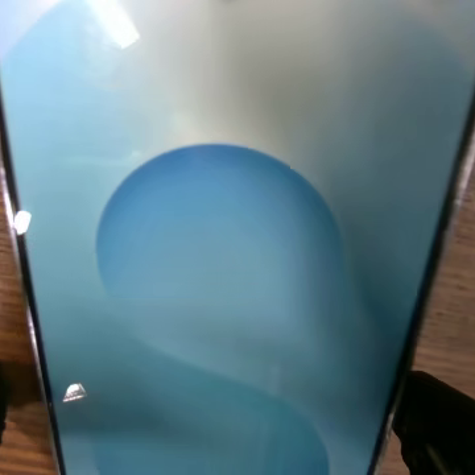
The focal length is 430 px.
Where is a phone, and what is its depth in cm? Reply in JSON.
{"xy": [236, 133], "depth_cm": 7.0}
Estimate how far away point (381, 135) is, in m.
0.07
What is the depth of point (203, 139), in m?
0.07
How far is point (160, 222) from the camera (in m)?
0.08
